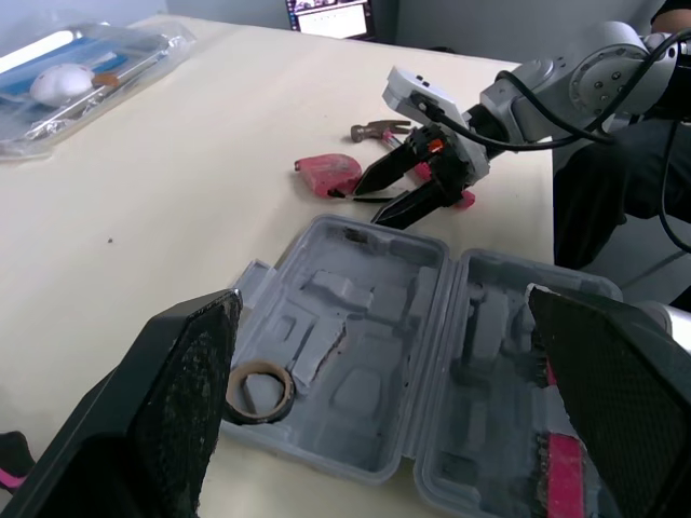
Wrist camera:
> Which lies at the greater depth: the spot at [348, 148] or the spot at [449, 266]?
The spot at [348, 148].
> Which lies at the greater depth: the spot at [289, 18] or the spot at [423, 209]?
The spot at [289, 18].
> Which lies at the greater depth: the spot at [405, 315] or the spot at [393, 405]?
The spot at [405, 315].
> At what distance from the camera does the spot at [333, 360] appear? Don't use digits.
Twenty-seven centimetres.
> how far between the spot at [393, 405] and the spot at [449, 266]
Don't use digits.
Twelve centimetres.
